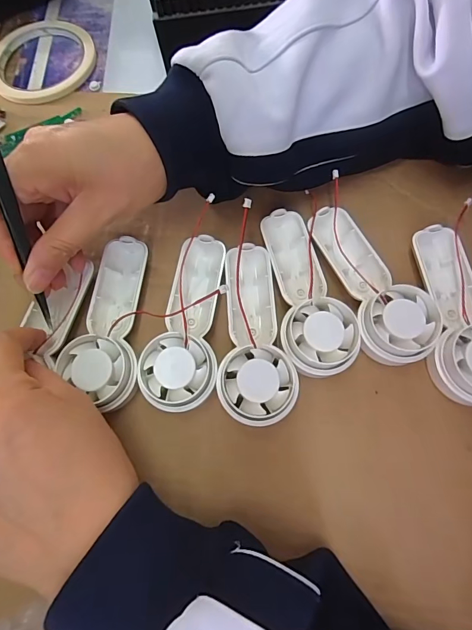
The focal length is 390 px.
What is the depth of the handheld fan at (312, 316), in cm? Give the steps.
Edge pixels: (295, 212), (325, 377)
Physical size ≈ 11.0 cm
Size in the image = √((325 − 295)² + (377 − 212)²) = 168 px
Distance from the camera = focal length × physical size ÷ size in the image = 390 × 11.0 ÷ 168 = 25.5 cm
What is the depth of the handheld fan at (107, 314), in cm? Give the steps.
Edge pixels: (145, 245), (82, 391)
Physical size ≈ 10.2 cm
Size in the image = √((145 − 82)² + (391 − 245)²) = 159 px
Distance from the camera = focal length × physical size ÷ size in the image = 390 × 10.2 ÷ 159 = 25.0 cm
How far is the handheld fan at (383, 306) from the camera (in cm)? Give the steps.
Edge pixels: (314, 212), (423, 360)
Physical size ≈ 12.0 cm
Size in the image = √((423 − 314)² + (360 − 212)²) = 184 px
Distance from the camera = focal length × physical size ÷ size in the image = 390 × 12.0 ÷ 184 = 25.4 cm
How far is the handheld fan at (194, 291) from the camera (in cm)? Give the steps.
Edge pixels: (210, 195), (190, 411)
Physical size ≈ 13.9 cm
Size in the image = √((210 − 190)² + (411 − 195)²) = 217 px
Distance from the camera = focal length × physical size ÷ size in the image = 390 × 13.9 ÷ 217 = 25.0 cm
